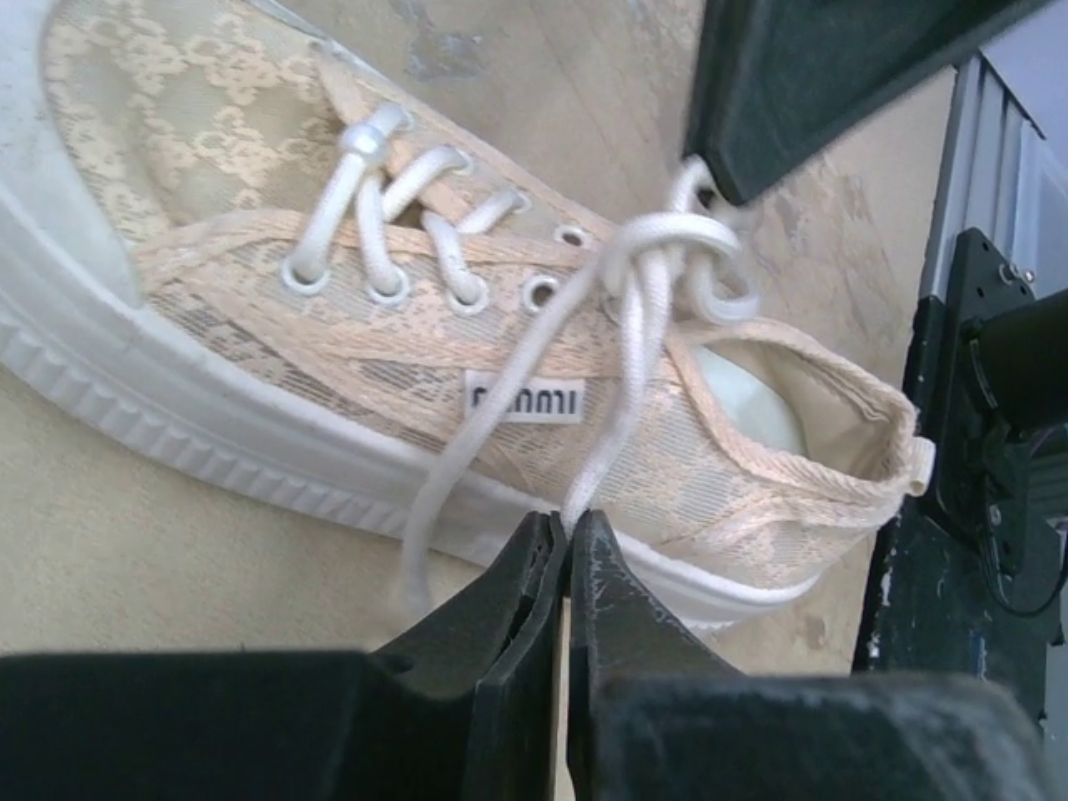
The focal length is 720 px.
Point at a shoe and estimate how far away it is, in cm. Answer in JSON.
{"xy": [271, 274], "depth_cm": 13.4}
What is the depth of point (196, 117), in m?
0.146
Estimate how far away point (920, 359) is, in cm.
36.0
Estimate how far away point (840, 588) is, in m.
0.278
